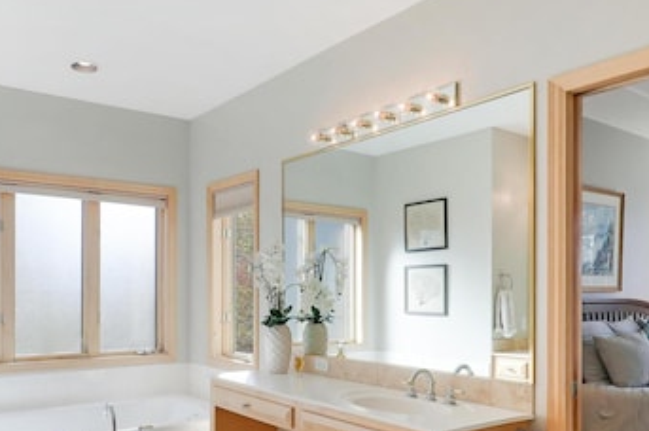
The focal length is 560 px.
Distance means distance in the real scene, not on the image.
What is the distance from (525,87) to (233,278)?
229cm

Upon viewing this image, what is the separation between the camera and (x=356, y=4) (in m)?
2.85

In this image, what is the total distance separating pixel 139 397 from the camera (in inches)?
152

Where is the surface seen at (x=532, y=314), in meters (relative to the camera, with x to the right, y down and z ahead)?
(0.79, 0.40, 2.33)

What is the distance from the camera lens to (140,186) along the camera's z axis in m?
4.12

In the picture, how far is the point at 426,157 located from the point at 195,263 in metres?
2.11

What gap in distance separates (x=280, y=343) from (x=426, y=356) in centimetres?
93

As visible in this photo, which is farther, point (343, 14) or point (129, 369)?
point (129, 369)

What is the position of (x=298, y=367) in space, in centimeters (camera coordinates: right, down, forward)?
(-17, 92, 332)

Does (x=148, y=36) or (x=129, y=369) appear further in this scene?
(x=129, y=369)

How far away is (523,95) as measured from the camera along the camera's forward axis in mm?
2465

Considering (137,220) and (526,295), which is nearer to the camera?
(526,295)

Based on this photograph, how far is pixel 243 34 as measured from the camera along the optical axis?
309 centimetres

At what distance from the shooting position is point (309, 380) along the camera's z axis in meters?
3.02

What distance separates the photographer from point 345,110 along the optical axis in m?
3.19

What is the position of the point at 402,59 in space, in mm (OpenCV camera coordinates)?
(346, -733, 2923)

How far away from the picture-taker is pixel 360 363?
3.01 m

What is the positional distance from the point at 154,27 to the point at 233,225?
1517 millimetres

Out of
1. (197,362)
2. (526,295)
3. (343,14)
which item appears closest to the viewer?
(526,295)

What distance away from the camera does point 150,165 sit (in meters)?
4.18

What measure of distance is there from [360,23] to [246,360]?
85.8 inches

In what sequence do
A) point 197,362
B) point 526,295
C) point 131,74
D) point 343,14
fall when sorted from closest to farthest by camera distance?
point 526,295 < point 343,14 < point 131,74 < point 197,362

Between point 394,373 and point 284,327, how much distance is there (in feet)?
2.52
